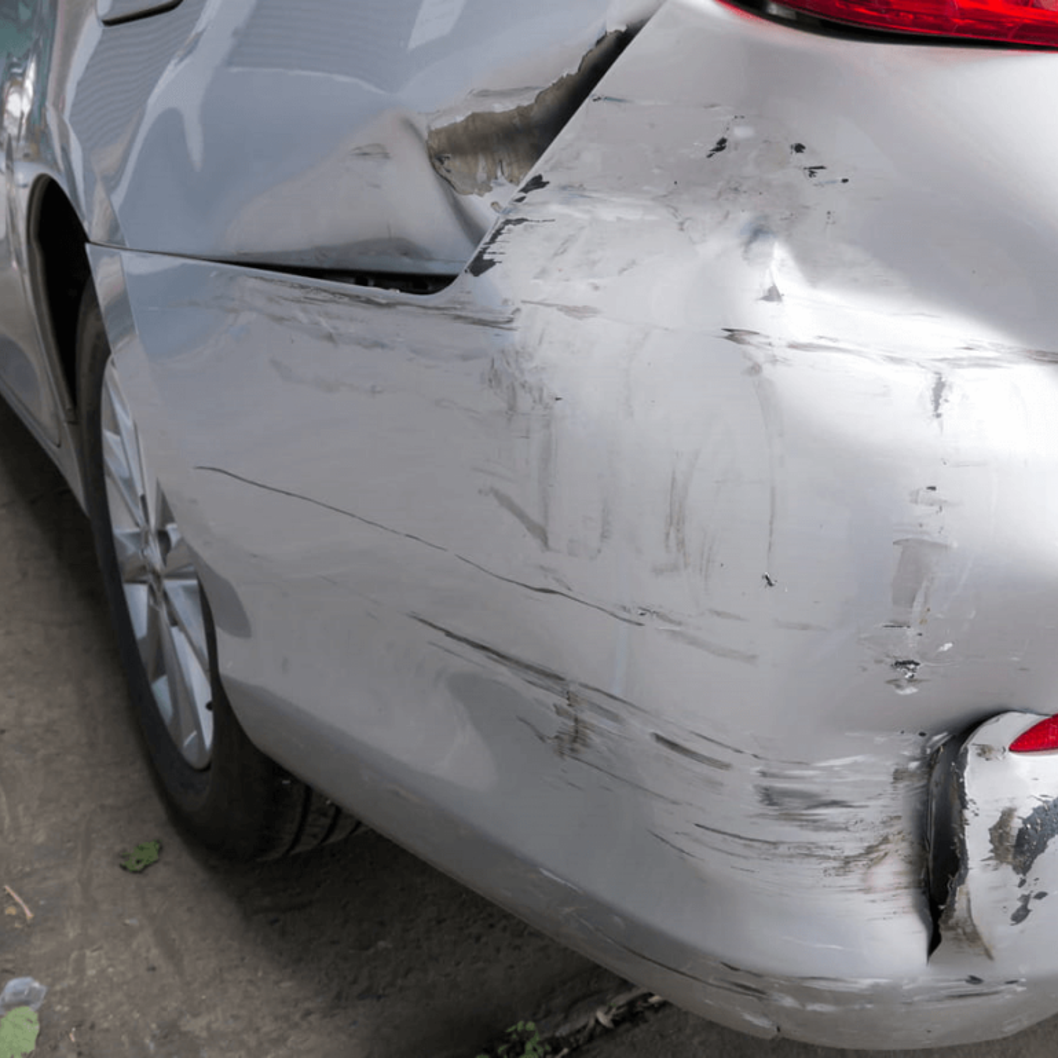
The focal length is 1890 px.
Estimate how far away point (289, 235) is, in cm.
150.0
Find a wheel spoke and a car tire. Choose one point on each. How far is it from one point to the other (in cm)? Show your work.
Wheel spoke: pixel (164, 672), depth: about 203.4 cm
Car tire: pixel (179, 644), depth: about 196.4 cm
Difference in the image plane: about 5.0 cm
Depth difference = 203.4 - 196.4 = 7.0 cm
Distance = sqrt(difference in the image plane^2 + depth difference^2) = sqrt(5.0^2 + 7.0^2) = 8.6 cm
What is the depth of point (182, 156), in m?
1.597
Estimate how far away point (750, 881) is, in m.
1.360
